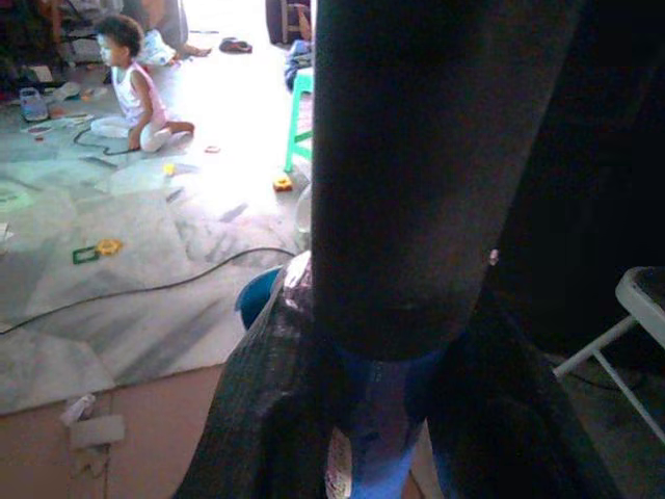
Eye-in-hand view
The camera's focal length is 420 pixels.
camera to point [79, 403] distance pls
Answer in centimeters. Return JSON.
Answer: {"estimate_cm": 88.3}
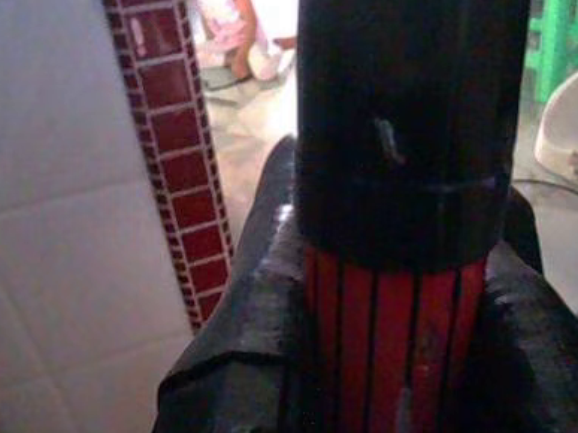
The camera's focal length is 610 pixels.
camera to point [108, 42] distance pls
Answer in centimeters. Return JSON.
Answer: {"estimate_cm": 54.9}
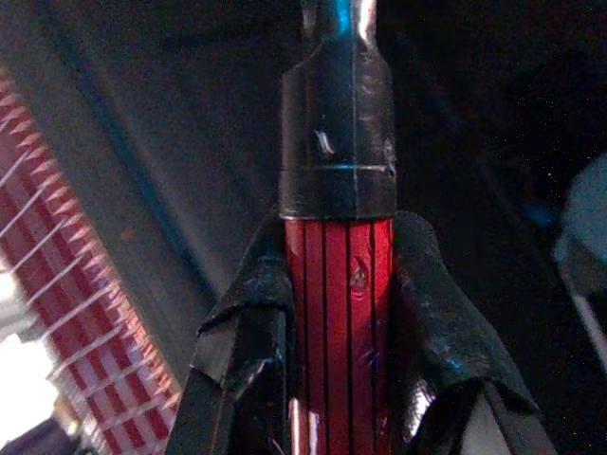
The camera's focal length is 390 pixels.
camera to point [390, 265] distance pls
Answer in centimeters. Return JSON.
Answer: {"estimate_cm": 7.1}
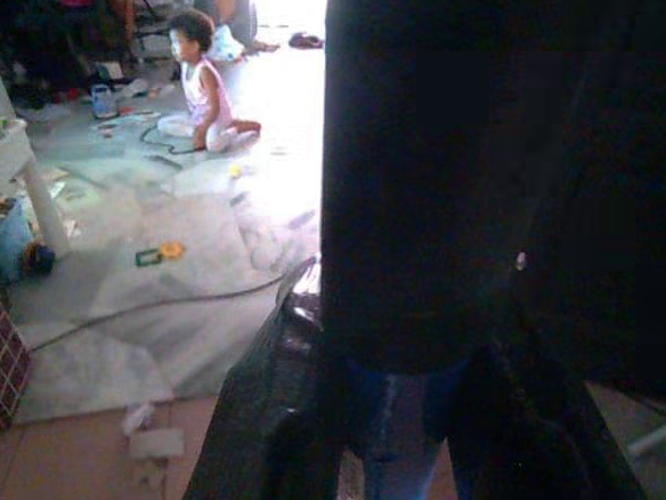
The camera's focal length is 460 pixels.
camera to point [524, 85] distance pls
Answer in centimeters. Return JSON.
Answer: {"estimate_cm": 6.1}
